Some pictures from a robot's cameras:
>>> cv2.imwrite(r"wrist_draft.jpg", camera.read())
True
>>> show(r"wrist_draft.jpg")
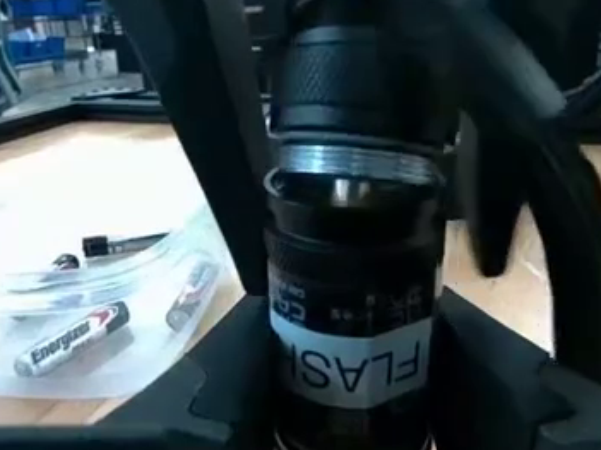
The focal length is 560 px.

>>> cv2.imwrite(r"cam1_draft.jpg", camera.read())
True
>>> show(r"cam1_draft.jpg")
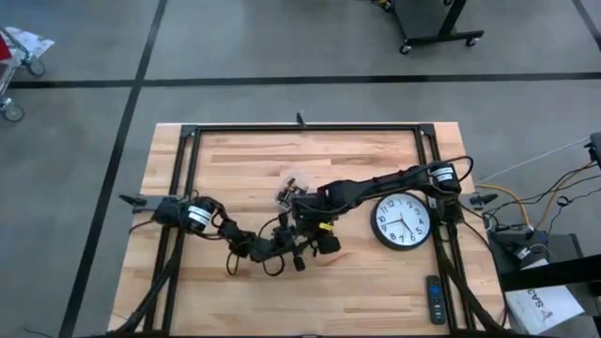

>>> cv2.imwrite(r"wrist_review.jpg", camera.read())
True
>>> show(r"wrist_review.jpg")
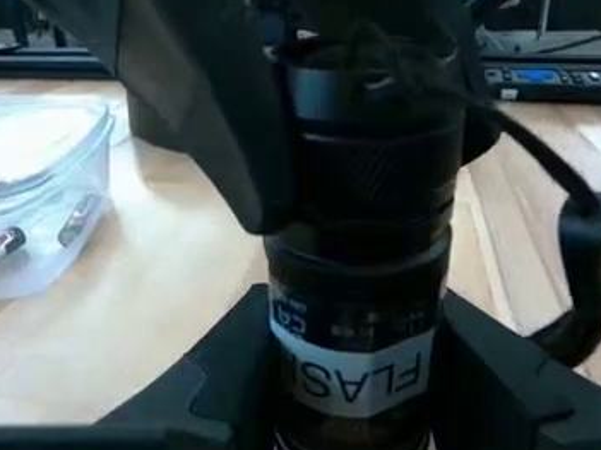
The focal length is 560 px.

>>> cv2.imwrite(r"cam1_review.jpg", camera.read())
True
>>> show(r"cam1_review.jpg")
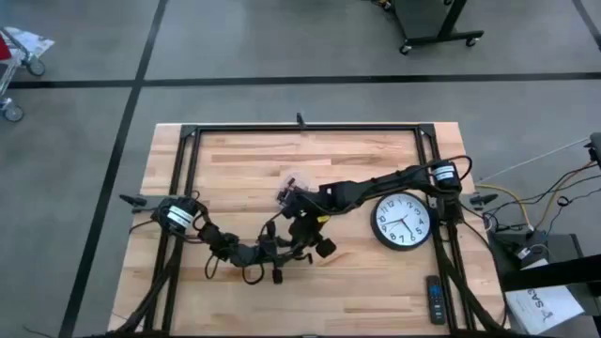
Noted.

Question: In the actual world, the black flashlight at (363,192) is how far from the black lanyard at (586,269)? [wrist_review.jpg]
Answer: It comes to 2.9 centimeters.

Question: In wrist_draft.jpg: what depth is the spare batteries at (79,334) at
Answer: Its depth is about 19.4 centimeters.

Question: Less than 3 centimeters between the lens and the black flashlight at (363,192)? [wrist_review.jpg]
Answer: no

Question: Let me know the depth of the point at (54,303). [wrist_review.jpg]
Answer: Roughly 20.9 centimeters.

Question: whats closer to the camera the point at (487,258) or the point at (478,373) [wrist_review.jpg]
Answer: The point at (478,373) is in front.

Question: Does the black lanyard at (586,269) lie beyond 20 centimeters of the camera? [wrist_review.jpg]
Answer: no

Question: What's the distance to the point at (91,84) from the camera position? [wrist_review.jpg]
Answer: 52.4 centimeters or so.

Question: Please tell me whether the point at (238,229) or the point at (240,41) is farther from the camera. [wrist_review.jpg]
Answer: The point at (238,229) is farther.

